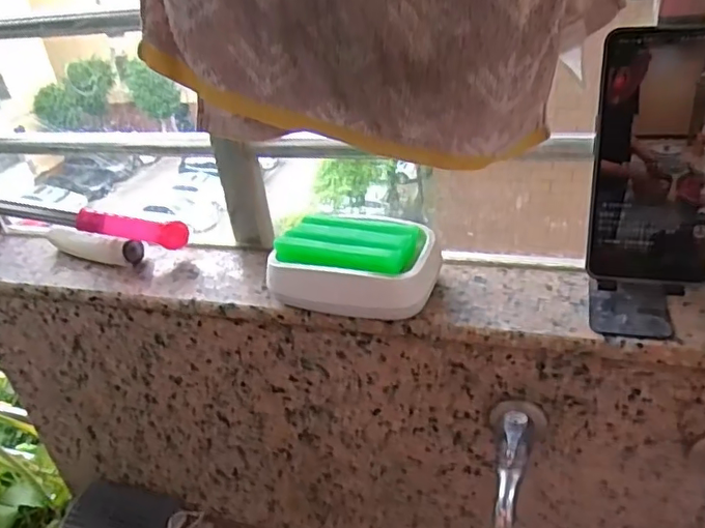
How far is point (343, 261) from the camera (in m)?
0.46
